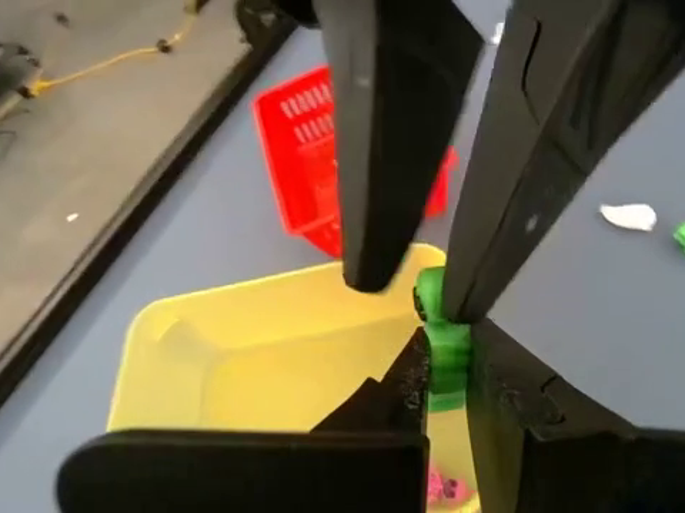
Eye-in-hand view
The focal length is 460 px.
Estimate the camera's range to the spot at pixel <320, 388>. 0.285 metres
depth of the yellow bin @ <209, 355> 0.317 metres
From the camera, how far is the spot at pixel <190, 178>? 0.435 metres
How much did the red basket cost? The photo can't tell us its price.
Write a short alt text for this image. A black gripper holds a small green object over a yellow bin.
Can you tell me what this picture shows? It shows a close-up of black gripper fingers grasping a green item above a yellow container, with a red basket and a few small objects on a grey-blue surface.
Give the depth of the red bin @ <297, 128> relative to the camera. 0.392 metres
